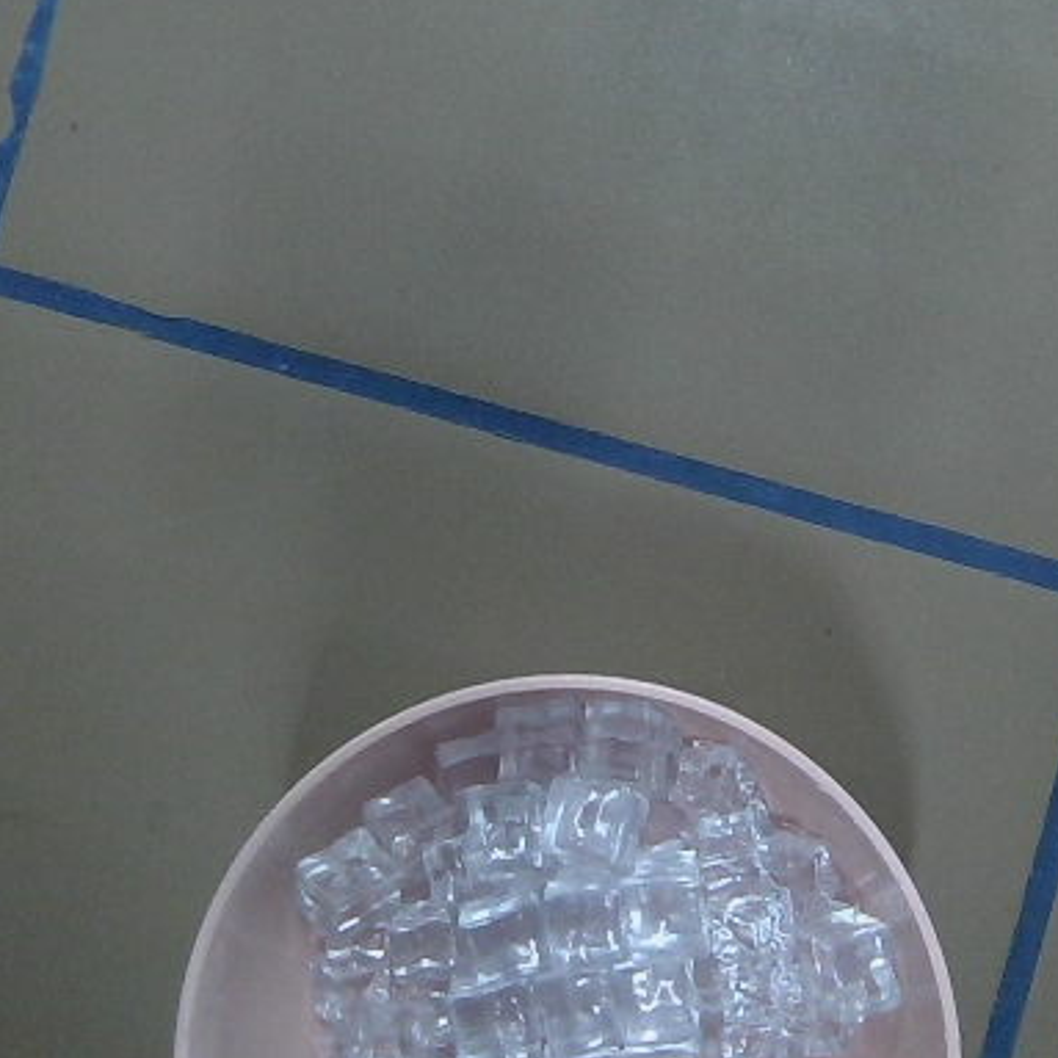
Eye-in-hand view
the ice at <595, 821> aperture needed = 1.0 in
